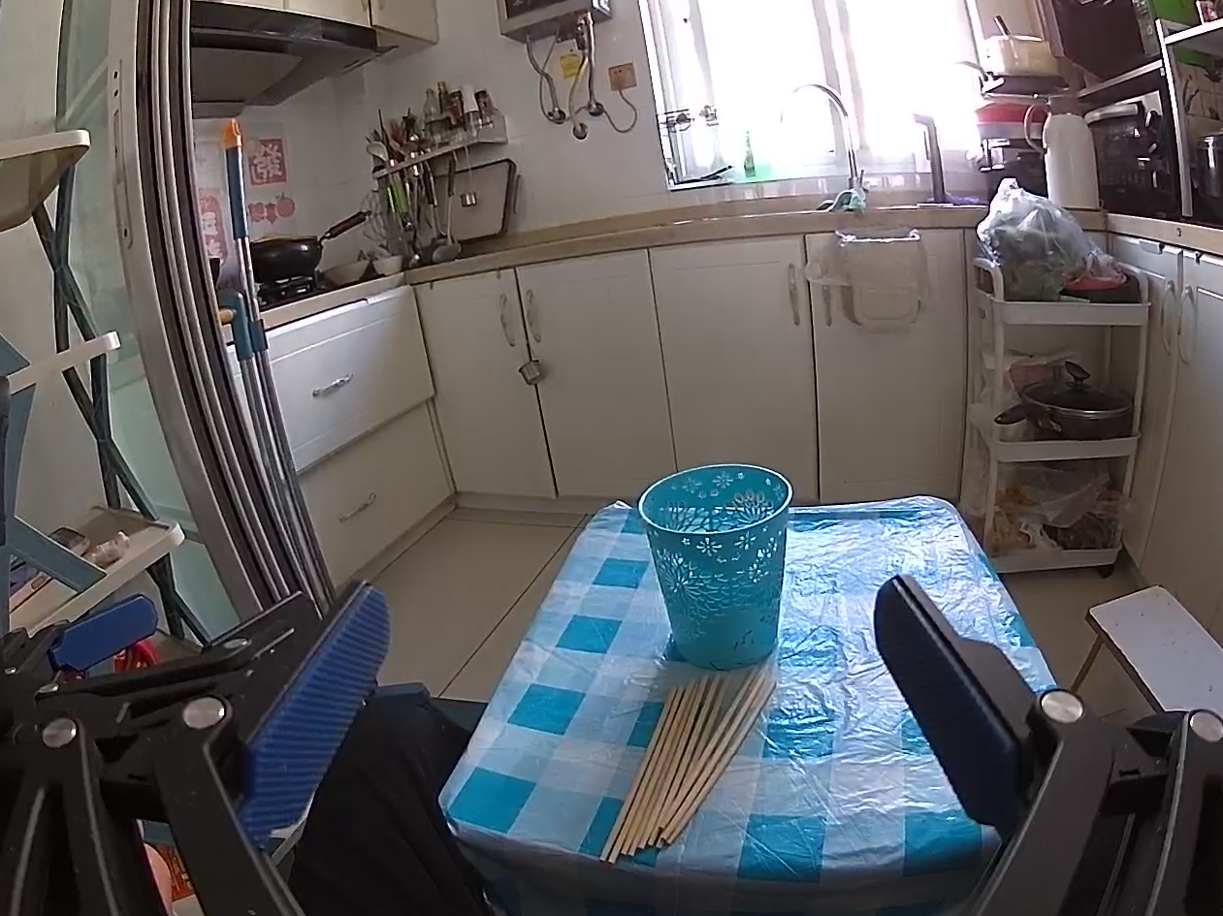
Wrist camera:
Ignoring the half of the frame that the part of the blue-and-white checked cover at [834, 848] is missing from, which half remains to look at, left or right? Right.
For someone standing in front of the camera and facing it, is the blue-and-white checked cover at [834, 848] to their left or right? Left.
